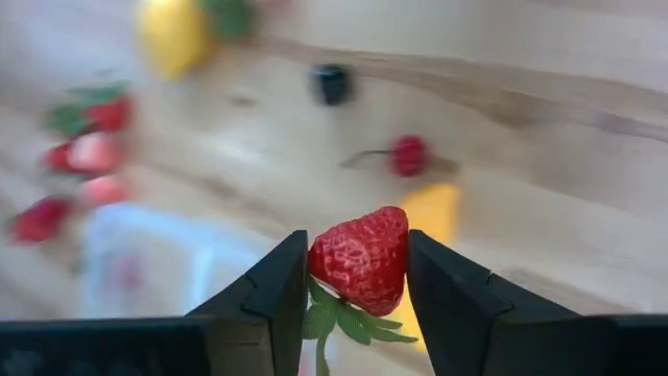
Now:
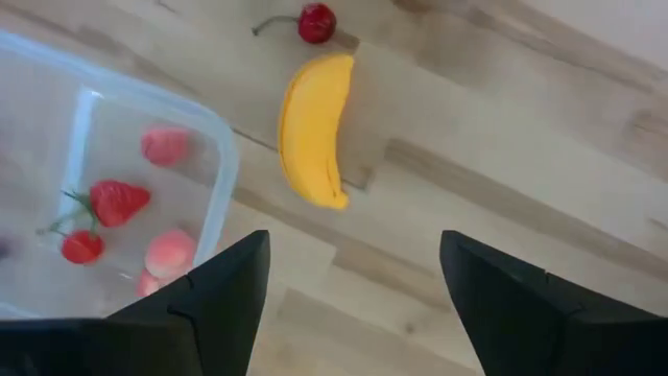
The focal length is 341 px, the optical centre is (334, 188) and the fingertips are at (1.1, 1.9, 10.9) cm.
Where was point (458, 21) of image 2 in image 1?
[580, 129]
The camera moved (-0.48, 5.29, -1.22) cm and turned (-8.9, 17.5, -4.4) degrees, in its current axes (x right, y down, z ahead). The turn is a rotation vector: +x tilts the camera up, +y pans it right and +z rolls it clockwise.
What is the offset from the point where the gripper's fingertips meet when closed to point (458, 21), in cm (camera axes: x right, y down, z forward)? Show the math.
In image 1: (580, 129)
Lens distortion: small
Corrected for the turn = (580, 129) rotated by (8.9, -17.5, 4.4) degrees = (457, 99)
Shift in y = 99 - 21 = 78 px
Pixels from centre = 99 - 188 = -89 px
Depth = (focal length · move down - pixels from centre · move ahead) / shift = (341 · 5.29 - (-89) · (-1.22)) / 78 = (1803.89 - 108.58) / 78 = 1695.31 / 78 = 21.7 cm
Right of the camera ≈ 8.0 cm
Down from the camera ≈ -10.8 cm
Offset = (right, down, depth) - fingertips = (8.0, -10.8, 21.7) - (1.1, 1.9, 10.9) = (6.9, -12.7, 10.8) cm
Between the fingers? no
